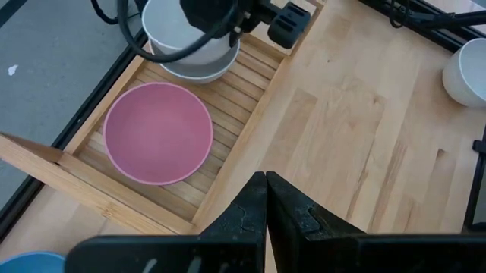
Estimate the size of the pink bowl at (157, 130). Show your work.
True size ≈ 15.0 cm
Edges: (103, 133), (212, 133)
Size in pixels = 212 - 103 = 109 px
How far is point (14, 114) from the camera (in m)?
1.176
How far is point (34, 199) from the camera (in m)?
0.384
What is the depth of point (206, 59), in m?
0.373
